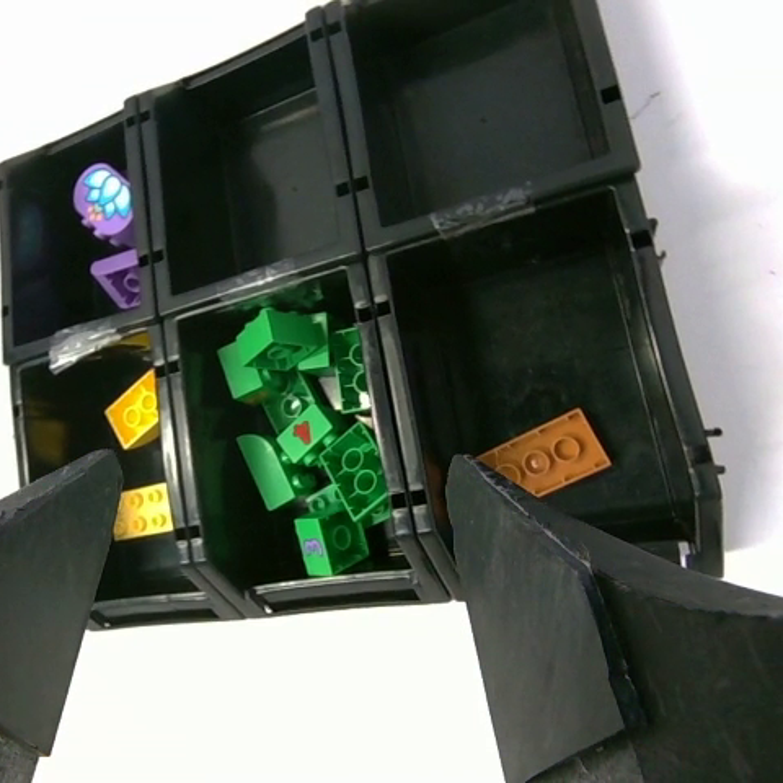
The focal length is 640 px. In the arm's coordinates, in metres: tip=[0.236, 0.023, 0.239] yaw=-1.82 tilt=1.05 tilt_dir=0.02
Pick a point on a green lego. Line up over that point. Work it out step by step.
Green lego: at (281, 482)
Spot straight below the gripper: (477, 463)
Error right in the image ~ -0.104 m
Error up in the image ~ -0.010 m
Image right, in the arm's axes = (cos(yaw), sin(yaw)) = (cos(-1.82), sin(-1.82)) = (-0.247, -0.969)
Image up, in the arm's axes = (-sin(yaw), cos(yaw)) = (0.969, -0.247)
Move = error right * image right + error up * image up = -0.104 * (-0.247, -0.969) + (-0.010) * (0.969, -0.247) = (0.016, 0.103) m
New position = tip + move = (0.236, 0.023) + (0.016, 0.103) = (0.252, 0.126) m
Length of the move = sqrt(0.016**2 + 0.103**2) = 0.104 m
Lined up before the move (within 0.02 m)? 0.104 >= 0.02, so no
